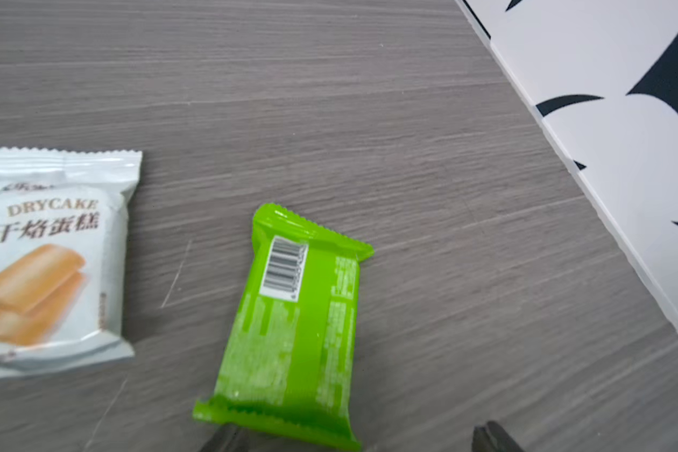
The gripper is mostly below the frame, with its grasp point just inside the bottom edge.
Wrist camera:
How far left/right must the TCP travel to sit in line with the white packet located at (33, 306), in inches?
4.2 in to the left.
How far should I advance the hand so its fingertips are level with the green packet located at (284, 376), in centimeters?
Something like 2.7 cm.
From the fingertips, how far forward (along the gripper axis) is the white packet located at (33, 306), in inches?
Close to 1.1 in.
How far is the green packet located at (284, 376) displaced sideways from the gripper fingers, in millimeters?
Something like 31 mm to the left.
